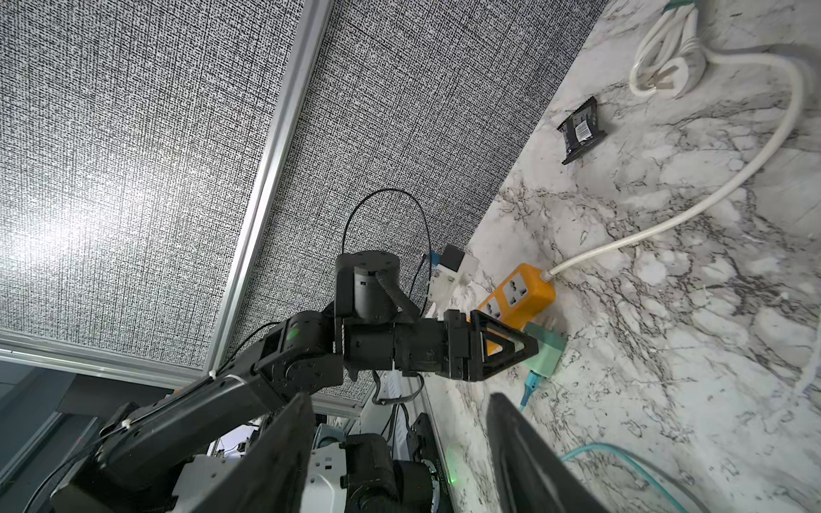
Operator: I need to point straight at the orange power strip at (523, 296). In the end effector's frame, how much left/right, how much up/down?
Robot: right by 6.1 inches and down by 5.0 inches
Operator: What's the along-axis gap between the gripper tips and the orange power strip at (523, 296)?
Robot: 9.5 inches
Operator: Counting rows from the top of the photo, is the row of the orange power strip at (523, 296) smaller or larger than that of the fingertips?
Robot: smaller
